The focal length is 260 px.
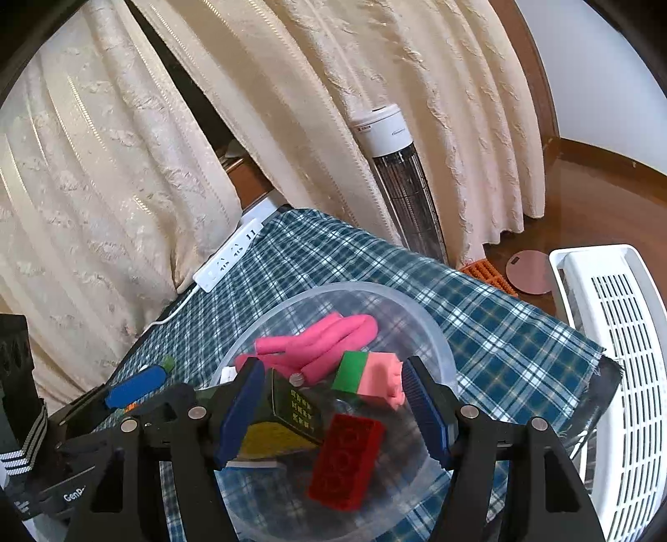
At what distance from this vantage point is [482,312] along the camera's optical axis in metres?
0.18

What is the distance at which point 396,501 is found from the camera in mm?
118

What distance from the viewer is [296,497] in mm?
147

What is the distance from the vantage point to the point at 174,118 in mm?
315

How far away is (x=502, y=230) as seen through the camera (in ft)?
3.37

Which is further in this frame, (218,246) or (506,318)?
(218,246)

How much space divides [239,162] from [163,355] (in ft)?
1.49

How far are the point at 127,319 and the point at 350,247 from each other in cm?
60.0

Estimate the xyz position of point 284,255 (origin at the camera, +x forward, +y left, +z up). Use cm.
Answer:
(40.9, 8.2, 6.2)

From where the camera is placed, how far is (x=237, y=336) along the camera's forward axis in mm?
317

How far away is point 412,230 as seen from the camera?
65.5 centimetres

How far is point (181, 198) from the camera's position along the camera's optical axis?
377 mm

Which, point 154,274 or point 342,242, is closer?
point 342,242

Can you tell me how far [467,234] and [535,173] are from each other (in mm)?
589

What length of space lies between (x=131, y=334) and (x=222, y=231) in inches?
16.33

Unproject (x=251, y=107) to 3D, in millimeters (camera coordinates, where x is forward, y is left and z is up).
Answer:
(435, 186, 410)

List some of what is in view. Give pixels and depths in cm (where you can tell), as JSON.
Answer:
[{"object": "clear bowl", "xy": [417, 308]}, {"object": "red brick", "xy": [345, 458], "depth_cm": 13.7}]
